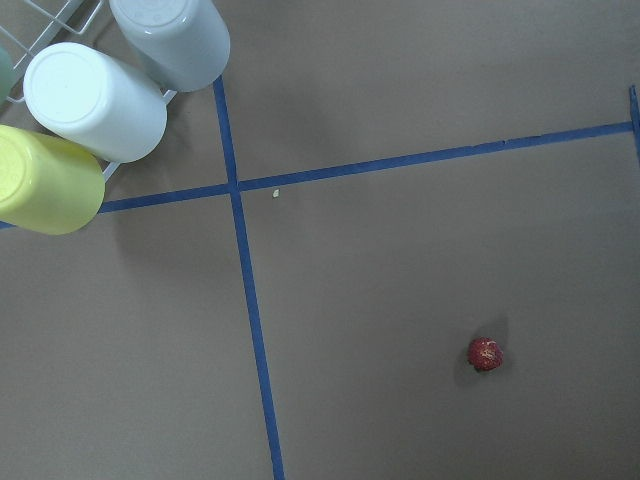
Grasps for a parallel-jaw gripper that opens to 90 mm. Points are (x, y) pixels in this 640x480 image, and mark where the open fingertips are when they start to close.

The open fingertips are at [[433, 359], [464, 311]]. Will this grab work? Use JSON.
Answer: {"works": false, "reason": "misses"}

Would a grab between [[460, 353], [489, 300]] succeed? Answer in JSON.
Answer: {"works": false, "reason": "slips"}

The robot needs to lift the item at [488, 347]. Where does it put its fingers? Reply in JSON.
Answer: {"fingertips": [[464, 377], [492, 327]]}

